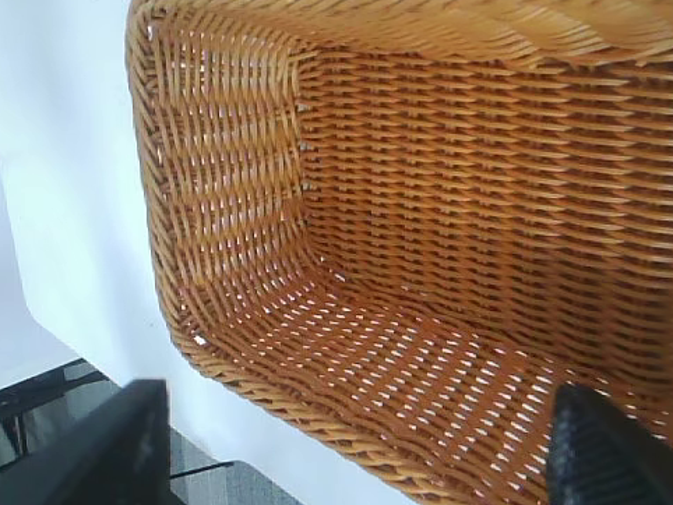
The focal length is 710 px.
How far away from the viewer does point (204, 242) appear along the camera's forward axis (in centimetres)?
36.8

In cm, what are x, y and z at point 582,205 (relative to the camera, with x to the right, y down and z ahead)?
(9.4, -1.8, 27.0)

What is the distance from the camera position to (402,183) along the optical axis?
0.333 m

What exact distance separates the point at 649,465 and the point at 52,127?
0.635 m

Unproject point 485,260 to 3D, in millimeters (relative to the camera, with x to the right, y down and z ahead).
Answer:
(65, 3, 309)

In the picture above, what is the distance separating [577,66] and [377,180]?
0.113 meters

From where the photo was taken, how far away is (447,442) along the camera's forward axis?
0.275 metres

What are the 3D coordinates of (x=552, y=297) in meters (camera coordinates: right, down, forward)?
(0.088, 0.019, 0.290)

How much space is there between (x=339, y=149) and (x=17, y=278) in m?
0.635

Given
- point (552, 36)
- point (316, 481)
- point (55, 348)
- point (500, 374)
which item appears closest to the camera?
point (552, 36)

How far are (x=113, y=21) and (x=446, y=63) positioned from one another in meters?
0.297

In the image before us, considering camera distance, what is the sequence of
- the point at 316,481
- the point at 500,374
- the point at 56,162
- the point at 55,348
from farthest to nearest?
the point at 55,348 > the point at 56,162 > the point at 316,481 > the point at 500,374

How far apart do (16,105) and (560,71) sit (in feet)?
1.892

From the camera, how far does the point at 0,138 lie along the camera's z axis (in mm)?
743

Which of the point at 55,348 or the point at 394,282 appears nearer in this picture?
the point at 394,282

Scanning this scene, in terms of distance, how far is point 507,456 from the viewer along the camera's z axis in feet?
0.868

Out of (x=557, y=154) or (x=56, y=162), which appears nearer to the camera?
(x=557, y=154)

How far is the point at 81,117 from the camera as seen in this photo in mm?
589

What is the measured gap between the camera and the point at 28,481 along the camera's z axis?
0.283 ft

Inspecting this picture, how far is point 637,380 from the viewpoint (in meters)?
0.274

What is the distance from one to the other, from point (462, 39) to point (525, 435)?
14.9 cm

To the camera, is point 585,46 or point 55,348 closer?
point 585,46

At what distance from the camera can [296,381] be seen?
32.8 centimetres
